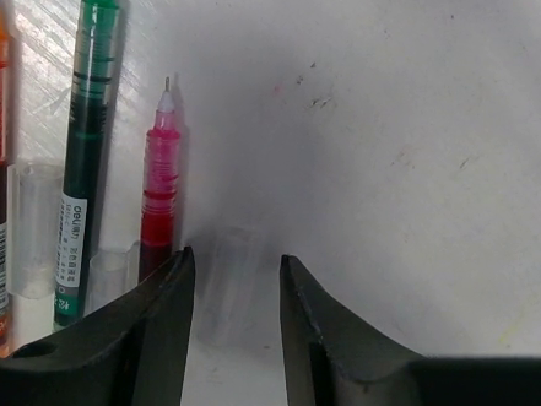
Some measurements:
The scene depth at the spot at (384, 248) is 6.2 in.
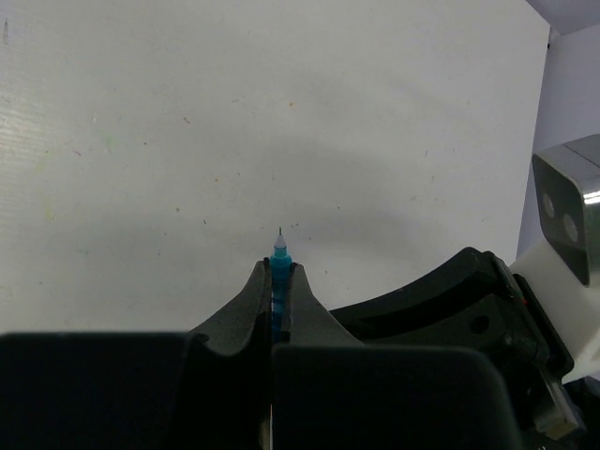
The scene depth at the spot at (283, 35) is 13.8 in.
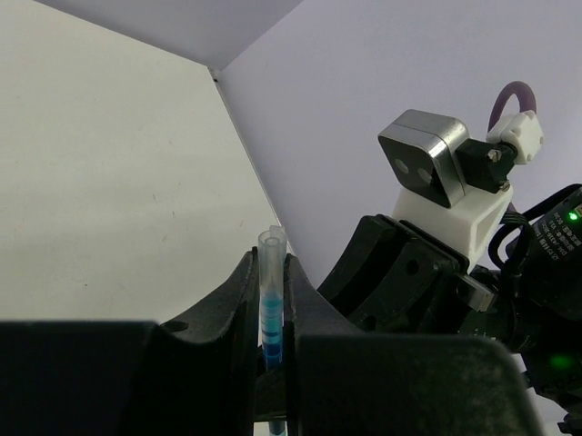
The scene depth at the spot at (495, 321) is 7.9 in.
